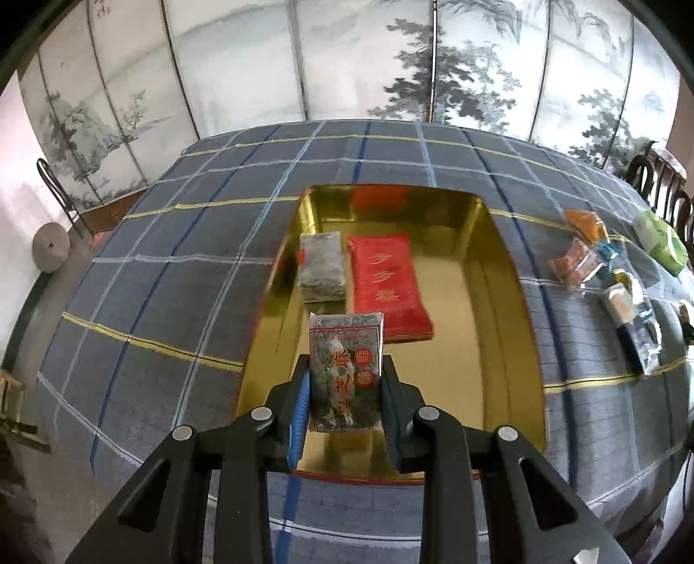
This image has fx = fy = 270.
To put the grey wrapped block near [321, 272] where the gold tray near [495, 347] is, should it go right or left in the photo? Right
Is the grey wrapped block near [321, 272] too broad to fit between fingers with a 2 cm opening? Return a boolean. True
